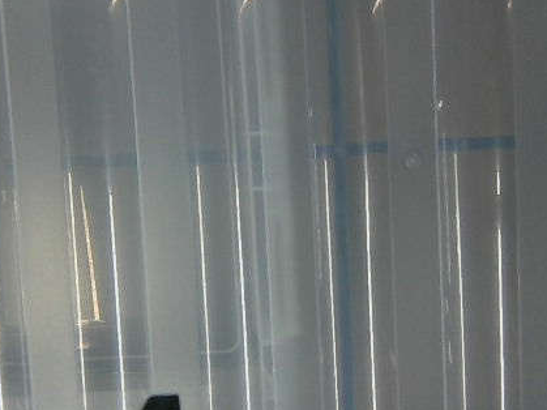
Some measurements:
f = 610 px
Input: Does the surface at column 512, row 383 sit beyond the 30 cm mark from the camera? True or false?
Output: True
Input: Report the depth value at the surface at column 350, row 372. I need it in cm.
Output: 48.9
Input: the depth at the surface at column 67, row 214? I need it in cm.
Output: 48.7
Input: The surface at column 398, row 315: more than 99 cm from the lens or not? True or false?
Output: False
